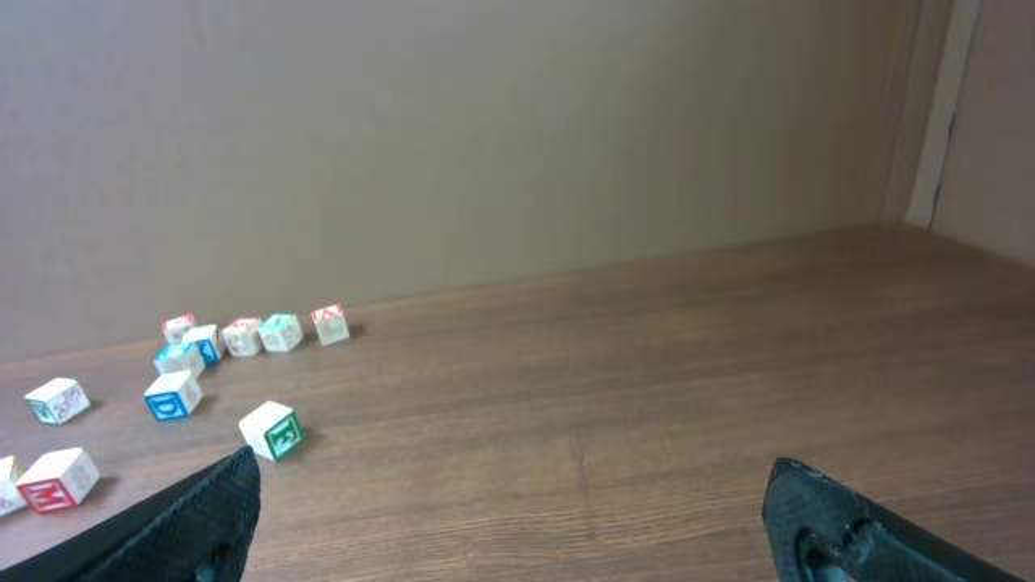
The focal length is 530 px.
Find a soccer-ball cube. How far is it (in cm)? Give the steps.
Pixel: (282, 328)
Edges: (261, 333), (301, 333)
Span in the image = 301 - 261 = 40 px
Actual span ≈ 4.0 cm
Distance from the camera = focal length × actual span / span in the image = 530 × 4.0 / 40 = 53.0 cm
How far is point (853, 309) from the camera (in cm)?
48.8
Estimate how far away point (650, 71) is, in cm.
57.0
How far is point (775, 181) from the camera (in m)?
0.638
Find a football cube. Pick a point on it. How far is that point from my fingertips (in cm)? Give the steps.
Where the fingertips would meet: pixel (511, 482), depth ≈ 9.5 cm
Football cube: pixel (59, 479), depth ≈ 36.9 cm
Ahead = object depth - fingertip depth = 36.9 - 9.5 = 27.4 cm
Right of the fingertips ≈ -32.2 cm
Down from the fingertips ≈ 10.0 cm
Straight-line distance = √(ahead² + right² + down²) = √(27.4² + (-32.2)² + 10.0²) = 43.4 cm
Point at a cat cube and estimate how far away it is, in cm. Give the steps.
Pixel: (55, 401)
Edges: (48, 384), (68, 419)
Span in the image = √((68 - 48)² + (419 - 384)²) = 40 px
Actual span ≈ 3.7 cm
Distance from the camera = focal length × actual span / span in the image = 530 × 3.7 / 40 = 49.0 cm
